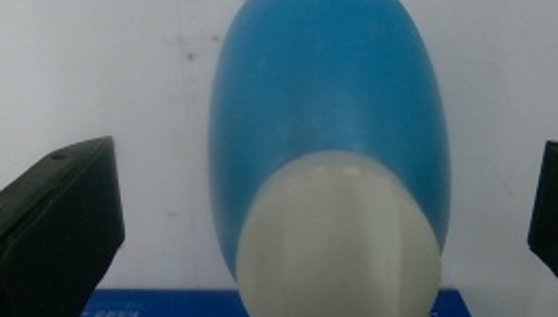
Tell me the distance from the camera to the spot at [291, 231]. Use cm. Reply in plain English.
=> Looks like 7.3 cm.
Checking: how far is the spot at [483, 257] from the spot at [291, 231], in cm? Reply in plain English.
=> About 24.2 cm, straight-line.
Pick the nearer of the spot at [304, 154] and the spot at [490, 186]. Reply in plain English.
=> The spot at [304, 154], by the look of it.
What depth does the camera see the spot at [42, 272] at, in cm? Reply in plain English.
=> 7.0 cm.
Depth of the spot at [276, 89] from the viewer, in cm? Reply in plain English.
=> Approximately 9.1 cm.
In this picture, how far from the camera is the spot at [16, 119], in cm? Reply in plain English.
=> Around 26.5 cm.
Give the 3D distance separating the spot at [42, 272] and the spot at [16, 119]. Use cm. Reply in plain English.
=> I'd say 23.0 cm.
